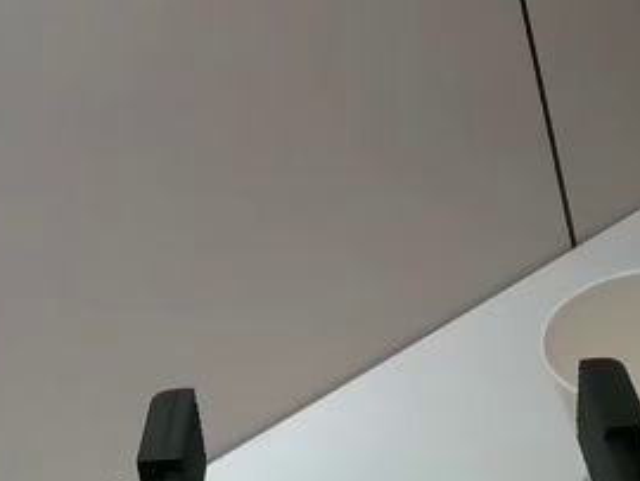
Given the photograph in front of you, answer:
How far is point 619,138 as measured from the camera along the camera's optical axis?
0.63 meters

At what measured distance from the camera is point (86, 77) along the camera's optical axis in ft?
1.49

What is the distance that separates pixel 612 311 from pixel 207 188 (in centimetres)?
22.0

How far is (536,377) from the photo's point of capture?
536mm

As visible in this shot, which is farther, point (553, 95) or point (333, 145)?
point (553, 95)

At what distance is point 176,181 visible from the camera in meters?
0.49

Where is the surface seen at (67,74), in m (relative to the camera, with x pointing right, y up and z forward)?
(-0.122, 0.081, 0.450)

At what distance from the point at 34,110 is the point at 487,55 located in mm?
267

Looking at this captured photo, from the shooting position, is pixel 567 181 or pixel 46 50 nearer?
pixel 46 50

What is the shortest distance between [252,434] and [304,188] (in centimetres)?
14.6

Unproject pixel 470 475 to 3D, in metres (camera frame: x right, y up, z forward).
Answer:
(0.076, -0.116, 0.491)

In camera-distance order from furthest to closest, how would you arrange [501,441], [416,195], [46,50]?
[416,195]
[501,441]
[46,50]

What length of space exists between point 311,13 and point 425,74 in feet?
0.28

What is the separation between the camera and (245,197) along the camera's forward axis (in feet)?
1.69

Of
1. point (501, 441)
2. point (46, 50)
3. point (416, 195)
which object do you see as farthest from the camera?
point (416, 195)

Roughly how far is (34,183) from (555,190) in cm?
33.3

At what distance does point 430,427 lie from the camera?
526 millimetres

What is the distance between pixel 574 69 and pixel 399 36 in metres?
0.14

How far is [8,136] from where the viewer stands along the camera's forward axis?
0.45 m

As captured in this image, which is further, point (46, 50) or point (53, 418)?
point (53, 418)

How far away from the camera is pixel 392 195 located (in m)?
0.56

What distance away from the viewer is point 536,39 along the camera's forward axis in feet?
1.87

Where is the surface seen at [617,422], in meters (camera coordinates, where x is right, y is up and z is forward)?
(0.054, -0.032, 0.174)
